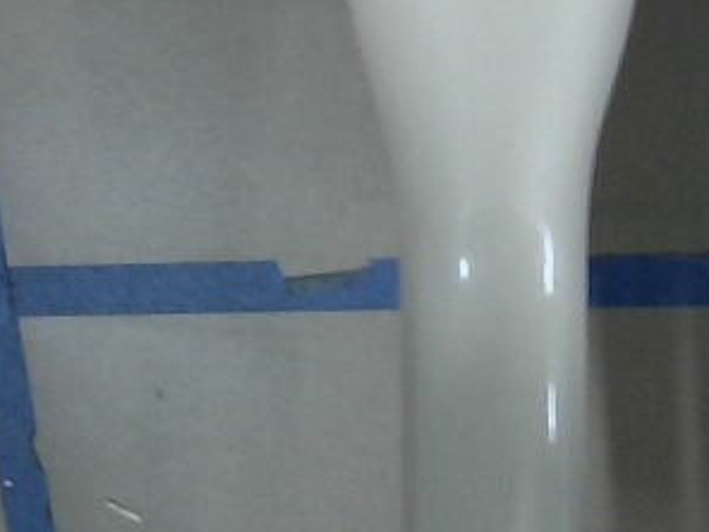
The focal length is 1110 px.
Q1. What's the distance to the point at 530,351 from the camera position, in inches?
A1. Somewhere near 4.9 in.

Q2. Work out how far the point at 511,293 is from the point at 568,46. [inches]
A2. 1.1 in

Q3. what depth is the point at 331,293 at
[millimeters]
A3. The camera is 197 mm from the point at 331,293.

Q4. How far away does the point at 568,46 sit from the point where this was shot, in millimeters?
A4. The depth is 118 mm.

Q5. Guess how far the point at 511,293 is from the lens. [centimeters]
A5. The point at 511,293 sits about 12.2 cm away.

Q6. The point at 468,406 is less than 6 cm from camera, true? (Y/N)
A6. N

